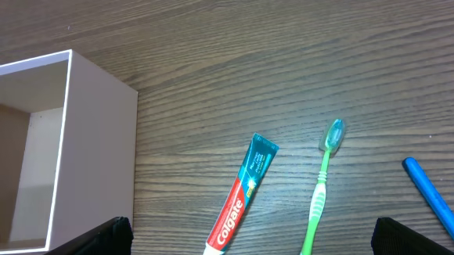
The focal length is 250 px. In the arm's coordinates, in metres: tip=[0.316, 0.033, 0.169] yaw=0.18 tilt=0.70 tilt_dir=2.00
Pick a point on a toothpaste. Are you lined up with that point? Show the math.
Toothpaste: pixel (261, 151)
Spot straight below the gripper: (283, 214)
Gap right in the picture ≈ -0.021 m
Gap up in the picture ≈ 0.066 m
Picture right, in the arm's axes = (cos(yaw), sin(yaw)) = (cos(0.18), sin(0.18)) = (0.984, 0.179)
Picture up, in the arm's axes = (-sin(yaw), cos(yaw)) = (-0.179, 0.984)
Move = gap right × picture right + gap up × picture up = -0.021 × (0.984, 0.179) + 0.066 × (-0.179, 0.984) = (-0.032, 0.061) m
New position = tip + move = (0.316, 0.033) + (-0.032, 0.061) = (0.284, 0.094) m
Distance to move = √((-0.032)² + 0.061²) = 0.069 m
Lined up (within 0.02 m)? 0.069 ≥ 0.02, so no
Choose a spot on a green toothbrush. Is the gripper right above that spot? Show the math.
Green toothbrush: pixel (331, 140)
Spot straight below the gripper: (283, 214)
Gap right in the picture ≈ 0.051 m
Gap up in the picture ≈ 0.073 m
Picture right, in the arm's axes = (cos(yaw), sin(yaw)) = (cos(0.18), sin(0.18)) = (0.984, 0.179)
Picture up, in the arm's axes = (-sin(yaw), cos(yaw)) = (-0.179, 0.984)
Move = gap right × picture right + gap up × picture up = 0.051 × (0.984, 0.179) + 0.073 × (-0.179, 0.984) = (0.037, 0.081) m
New position = tip + move = (0.316, 0.033) + (0.037, 0.081) = (0.353, 0.114) m
Distance to move = √(0.037² + 0.081²) = 0.089 m
Lined up (within 0.02 m)? 0.089 ≥ 0.02, so no
